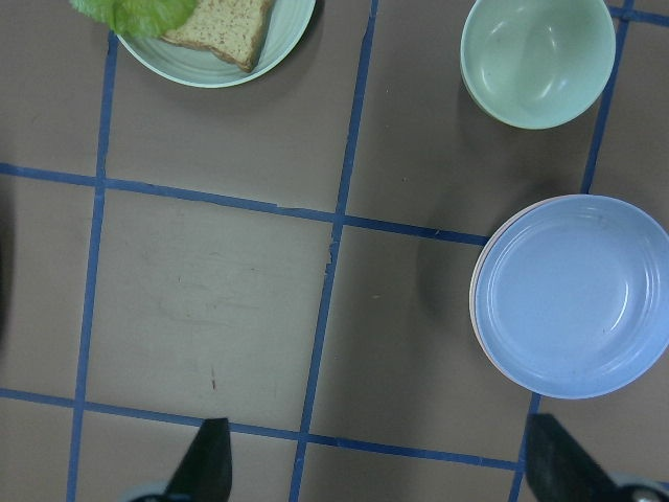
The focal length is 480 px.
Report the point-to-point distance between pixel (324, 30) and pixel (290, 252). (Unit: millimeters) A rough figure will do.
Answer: 220 mm
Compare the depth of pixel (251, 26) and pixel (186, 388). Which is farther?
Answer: Pixel (186, 388)
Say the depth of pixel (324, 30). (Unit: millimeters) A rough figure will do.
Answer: 468 mm
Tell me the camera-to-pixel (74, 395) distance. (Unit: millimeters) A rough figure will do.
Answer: 517 mm
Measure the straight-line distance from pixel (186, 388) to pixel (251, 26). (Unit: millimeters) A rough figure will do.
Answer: 370 mm
